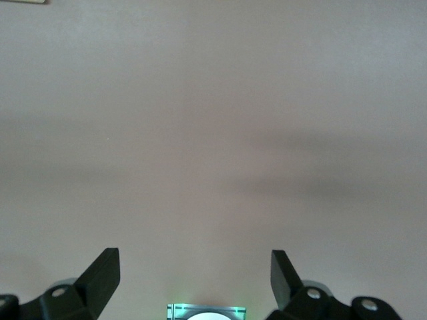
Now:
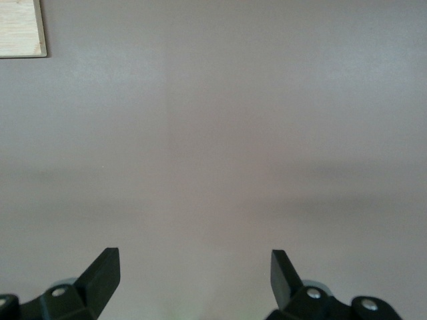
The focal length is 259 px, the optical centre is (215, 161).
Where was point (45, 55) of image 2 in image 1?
[42, 1]
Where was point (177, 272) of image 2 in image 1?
[179, 252]
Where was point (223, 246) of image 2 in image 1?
[230, 230]
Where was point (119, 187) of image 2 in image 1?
[125, 162]
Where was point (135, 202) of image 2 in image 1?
[141, 179]
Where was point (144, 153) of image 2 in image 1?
[154, 128]
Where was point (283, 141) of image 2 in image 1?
[307, 127]
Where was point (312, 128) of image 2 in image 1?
[339, 116]
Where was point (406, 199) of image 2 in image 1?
[420, 196]
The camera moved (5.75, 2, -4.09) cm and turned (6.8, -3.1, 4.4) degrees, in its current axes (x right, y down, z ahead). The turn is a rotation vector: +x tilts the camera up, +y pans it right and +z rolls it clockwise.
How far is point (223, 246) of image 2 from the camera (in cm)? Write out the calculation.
Same point in image 1: (230, 230)
Lens distortion: small
Corrected for the turn = (230, 230) rotated by (-6.8, 3.1, -4.4) degrees = (252, 263)
Shift in x = 252 − 223 = 29 px
Pixels from centre = 252 − 215 = 37 px
Depth = (focal length × move right − pixels from centre × move ahead) ÷ shift = (259 × 5.75 − 37 × (-4.09)) ÷ 29 = (1489.25 − (-151.33)) ÷ 29 = 1640.58 ÷ 29 = 56.6 cm
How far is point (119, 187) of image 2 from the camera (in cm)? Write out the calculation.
Same point in image 1: (125, 162)
Lens distortion: small
Corrected for the turn = (125, 162) rotated by (-6.8, 3.1, -4.4) degrees = (141, 199)
Shift in x = 141 − 119 = 22 px
Pixels from centre = 141 − 215 = -74 px
Depth = (focal length × move right − pixels from centre × move ahead) ÷ shift = (259 × 5.75 − (-74) × (-4.09)) ÷ 22 = (1489.25 − 302.66) ÷ 22 = 1186.59 ÷ 22 = 53.9 cm
